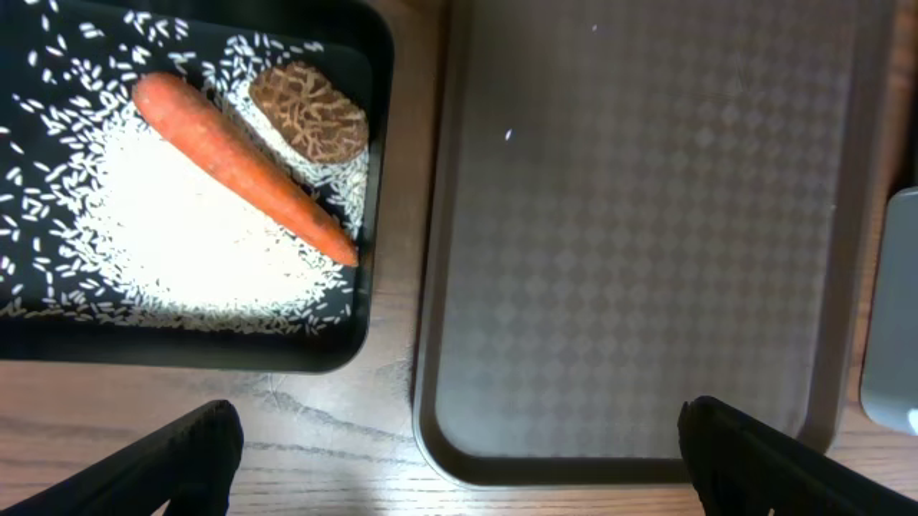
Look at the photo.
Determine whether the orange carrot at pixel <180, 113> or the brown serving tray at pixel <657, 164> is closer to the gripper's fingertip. the orange carrot
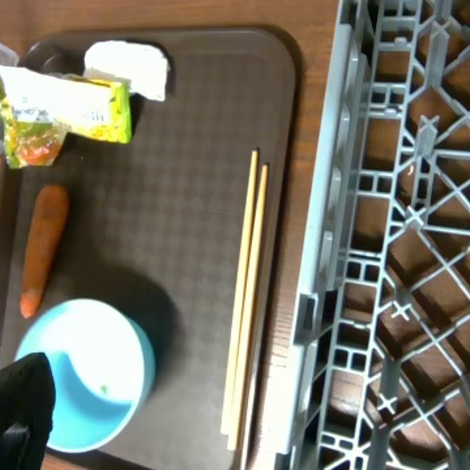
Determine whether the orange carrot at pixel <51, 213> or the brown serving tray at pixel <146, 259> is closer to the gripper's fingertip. the brown serving tray
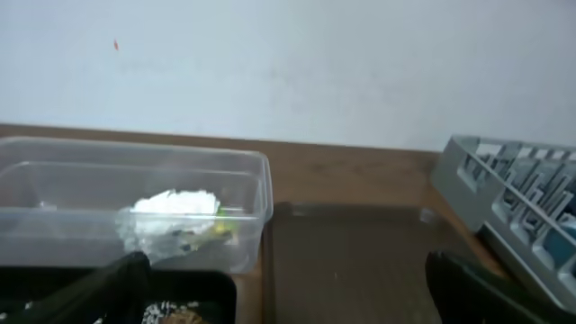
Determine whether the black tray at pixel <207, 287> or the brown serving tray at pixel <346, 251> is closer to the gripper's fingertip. the black tray
